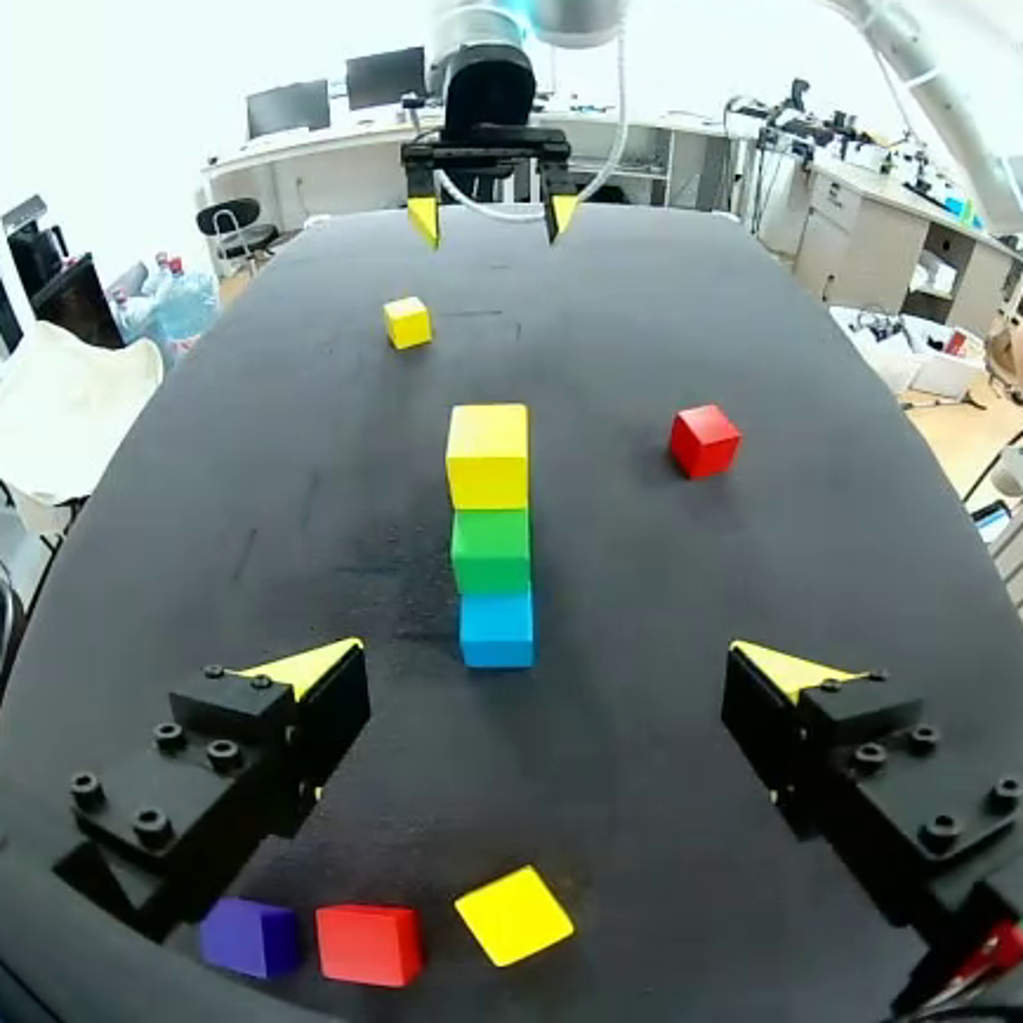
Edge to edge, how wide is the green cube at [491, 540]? Roughly 3.1 cm.
